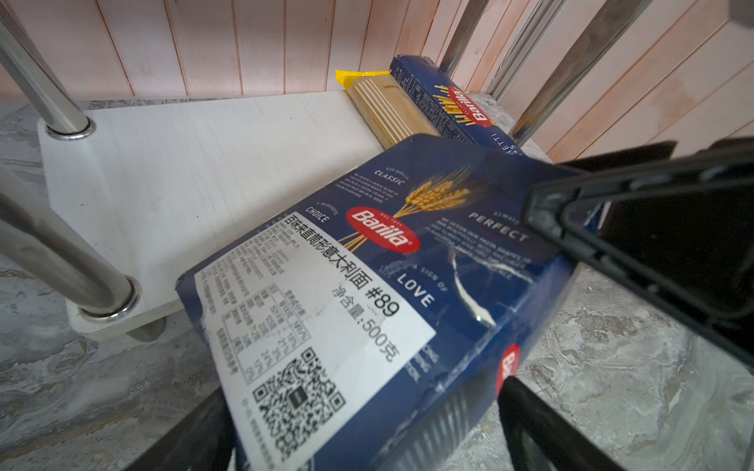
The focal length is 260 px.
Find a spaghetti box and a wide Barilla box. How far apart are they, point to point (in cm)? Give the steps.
Spaghetti box: at (459, 120), depth ≈ 35.3 cm
Wide Barilla box: at (375, 306), depth ≈ 10.0 cm
Offset across the image ≈ 21.2 cm
Depth offset = 35.3 - 10.0 = 25.3 cm
Straight-line distance = √(offset across the image² + depth offset²) = √(21.2² + 25.3²) = 33.0 cm
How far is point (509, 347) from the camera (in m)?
0.098
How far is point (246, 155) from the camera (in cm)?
26.2
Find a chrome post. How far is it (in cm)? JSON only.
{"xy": [69, 125], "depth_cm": 21.4}
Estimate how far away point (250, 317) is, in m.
0.103
